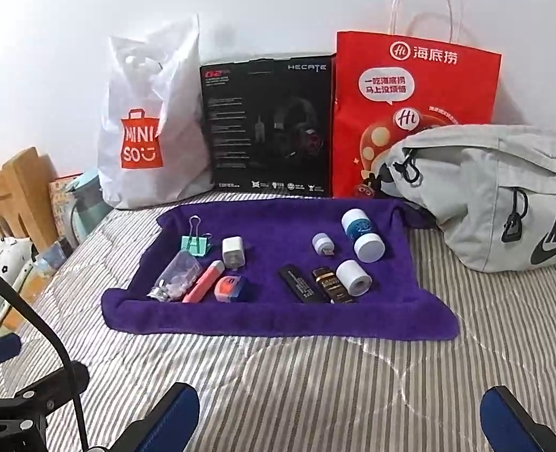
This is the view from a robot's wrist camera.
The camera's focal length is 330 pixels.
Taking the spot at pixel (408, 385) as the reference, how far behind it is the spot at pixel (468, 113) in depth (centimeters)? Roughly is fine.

13 centimeters.

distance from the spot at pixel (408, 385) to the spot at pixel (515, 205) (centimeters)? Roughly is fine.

24 centimeters.

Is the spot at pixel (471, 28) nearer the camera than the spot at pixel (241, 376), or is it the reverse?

The spot at pixel (241, 376).

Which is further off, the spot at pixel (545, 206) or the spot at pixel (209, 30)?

The spot at pixel (209, 30).

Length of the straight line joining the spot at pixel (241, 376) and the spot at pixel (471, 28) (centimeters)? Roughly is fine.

59 centimeters.

